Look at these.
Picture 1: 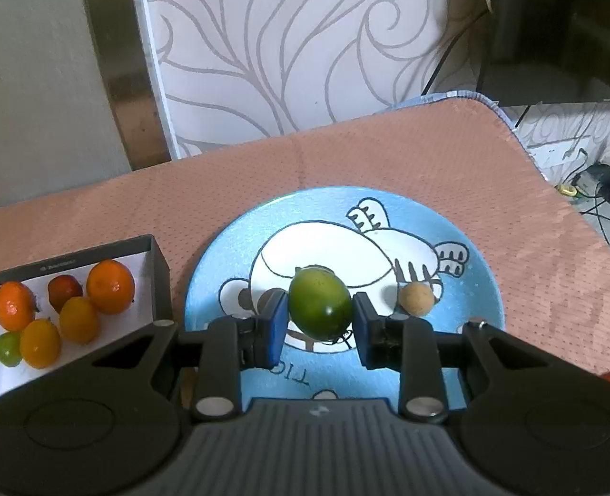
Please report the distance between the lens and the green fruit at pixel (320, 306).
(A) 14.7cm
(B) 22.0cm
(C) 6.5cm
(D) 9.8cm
A
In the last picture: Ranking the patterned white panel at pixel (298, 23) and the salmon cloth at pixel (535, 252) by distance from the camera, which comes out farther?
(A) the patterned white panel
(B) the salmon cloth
A
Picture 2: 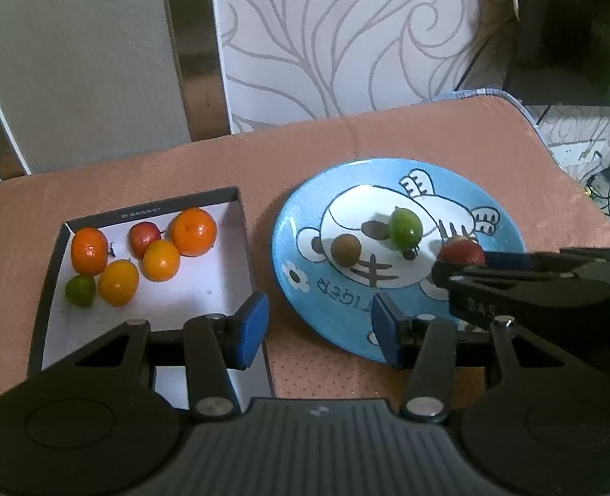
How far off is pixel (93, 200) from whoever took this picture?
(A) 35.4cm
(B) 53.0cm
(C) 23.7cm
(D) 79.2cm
A
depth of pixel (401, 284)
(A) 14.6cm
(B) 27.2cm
B
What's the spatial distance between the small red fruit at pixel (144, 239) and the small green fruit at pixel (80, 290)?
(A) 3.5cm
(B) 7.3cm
B
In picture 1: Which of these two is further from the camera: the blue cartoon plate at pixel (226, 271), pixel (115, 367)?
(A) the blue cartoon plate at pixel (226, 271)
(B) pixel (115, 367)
A
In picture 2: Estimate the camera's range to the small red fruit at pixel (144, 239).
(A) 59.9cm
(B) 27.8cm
B
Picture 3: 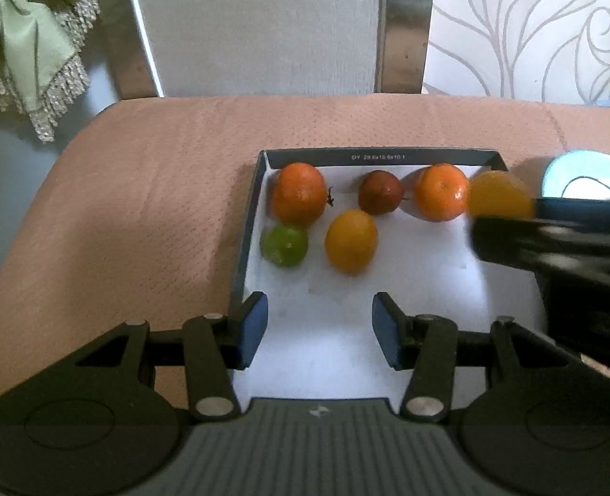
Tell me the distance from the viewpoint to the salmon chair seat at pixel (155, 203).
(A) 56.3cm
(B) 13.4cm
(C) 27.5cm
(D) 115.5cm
C
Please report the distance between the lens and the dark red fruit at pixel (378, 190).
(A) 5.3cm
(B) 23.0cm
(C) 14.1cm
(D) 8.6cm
B
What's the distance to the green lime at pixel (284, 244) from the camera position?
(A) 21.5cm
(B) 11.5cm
A
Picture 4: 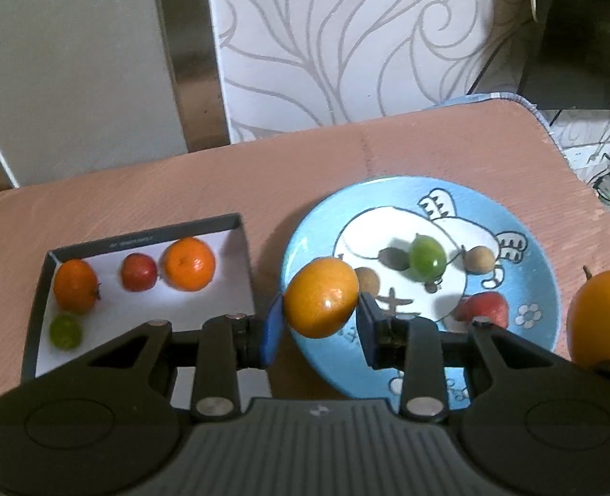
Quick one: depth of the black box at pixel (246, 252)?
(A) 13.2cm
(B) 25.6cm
B
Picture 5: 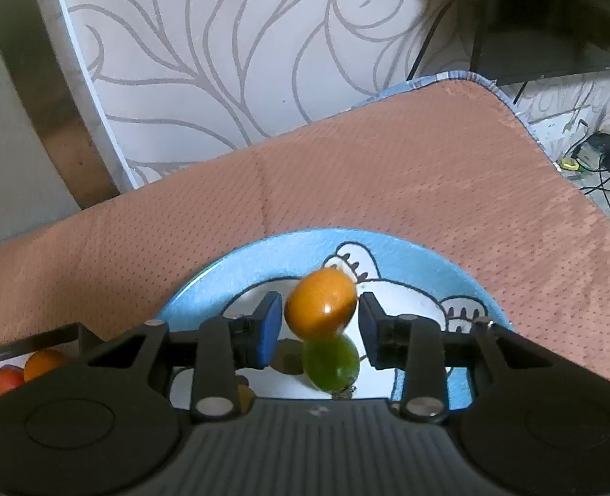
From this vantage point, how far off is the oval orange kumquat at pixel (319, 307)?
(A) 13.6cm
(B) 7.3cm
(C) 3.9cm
A
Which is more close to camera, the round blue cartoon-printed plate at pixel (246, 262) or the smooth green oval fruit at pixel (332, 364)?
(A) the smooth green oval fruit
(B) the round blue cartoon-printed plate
A
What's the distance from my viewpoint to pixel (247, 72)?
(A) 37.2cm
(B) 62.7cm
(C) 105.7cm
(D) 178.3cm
A
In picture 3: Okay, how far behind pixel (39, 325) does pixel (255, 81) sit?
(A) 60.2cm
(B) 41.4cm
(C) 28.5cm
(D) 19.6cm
D
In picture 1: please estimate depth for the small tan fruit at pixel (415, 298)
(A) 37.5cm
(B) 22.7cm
B
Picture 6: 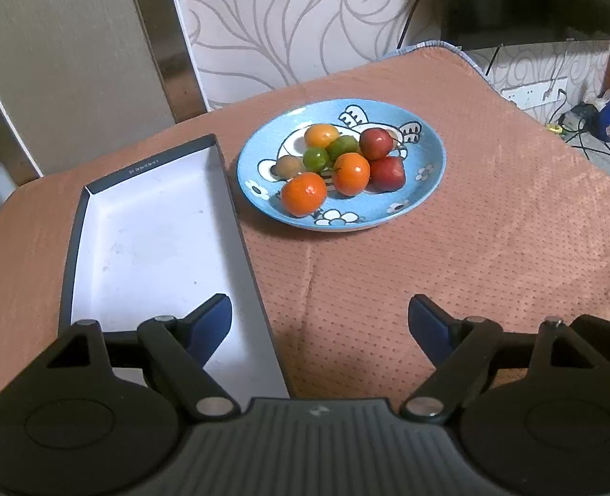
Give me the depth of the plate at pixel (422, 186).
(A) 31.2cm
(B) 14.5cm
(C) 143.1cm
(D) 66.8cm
A
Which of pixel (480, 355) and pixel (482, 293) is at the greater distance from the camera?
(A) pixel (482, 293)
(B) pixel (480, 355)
A
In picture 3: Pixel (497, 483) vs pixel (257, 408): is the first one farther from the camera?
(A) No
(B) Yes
A
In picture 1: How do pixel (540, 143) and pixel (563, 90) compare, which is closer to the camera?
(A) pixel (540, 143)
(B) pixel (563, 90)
B
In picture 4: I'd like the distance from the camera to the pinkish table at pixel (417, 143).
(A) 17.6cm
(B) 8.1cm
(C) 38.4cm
C
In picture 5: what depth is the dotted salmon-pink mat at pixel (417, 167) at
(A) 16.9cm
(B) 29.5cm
B
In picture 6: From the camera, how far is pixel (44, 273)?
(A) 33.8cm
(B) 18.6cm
A
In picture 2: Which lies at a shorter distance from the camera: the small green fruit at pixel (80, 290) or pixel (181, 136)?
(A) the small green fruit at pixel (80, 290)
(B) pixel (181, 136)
A
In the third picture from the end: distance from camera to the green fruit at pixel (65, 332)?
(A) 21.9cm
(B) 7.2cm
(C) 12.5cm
A
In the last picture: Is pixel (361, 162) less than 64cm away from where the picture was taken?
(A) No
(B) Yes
B
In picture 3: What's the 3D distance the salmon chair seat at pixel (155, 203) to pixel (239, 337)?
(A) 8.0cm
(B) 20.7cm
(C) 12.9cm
B
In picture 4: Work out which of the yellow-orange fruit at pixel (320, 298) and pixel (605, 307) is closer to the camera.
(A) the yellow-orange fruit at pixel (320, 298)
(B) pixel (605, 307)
B
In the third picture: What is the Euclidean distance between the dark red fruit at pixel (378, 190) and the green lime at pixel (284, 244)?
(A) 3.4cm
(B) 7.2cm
B
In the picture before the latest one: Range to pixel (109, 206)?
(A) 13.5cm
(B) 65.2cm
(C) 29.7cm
C
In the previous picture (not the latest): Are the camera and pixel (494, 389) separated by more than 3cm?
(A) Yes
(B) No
A
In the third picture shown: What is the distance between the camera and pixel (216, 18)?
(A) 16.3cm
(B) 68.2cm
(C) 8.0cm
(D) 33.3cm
D
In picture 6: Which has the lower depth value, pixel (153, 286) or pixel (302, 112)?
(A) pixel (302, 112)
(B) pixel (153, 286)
B
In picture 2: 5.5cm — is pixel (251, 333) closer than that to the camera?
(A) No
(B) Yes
A
